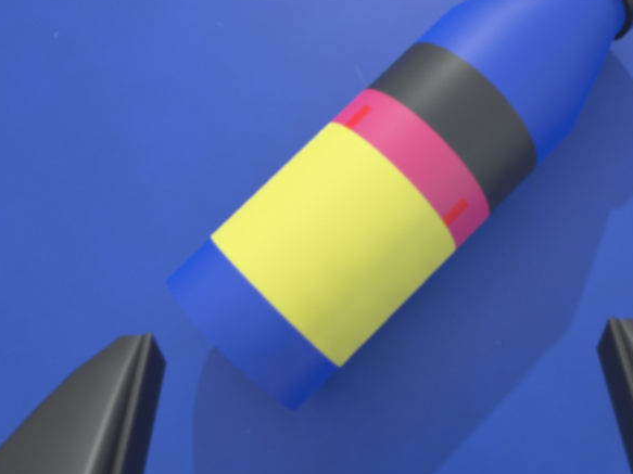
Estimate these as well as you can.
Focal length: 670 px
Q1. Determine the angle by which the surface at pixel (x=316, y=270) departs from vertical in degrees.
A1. about 70 degrees

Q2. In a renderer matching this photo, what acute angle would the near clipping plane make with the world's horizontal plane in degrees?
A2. about 17 degrees

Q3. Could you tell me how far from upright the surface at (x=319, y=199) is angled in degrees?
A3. about 80 degrees

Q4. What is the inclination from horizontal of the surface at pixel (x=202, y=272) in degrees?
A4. about 31 degrees

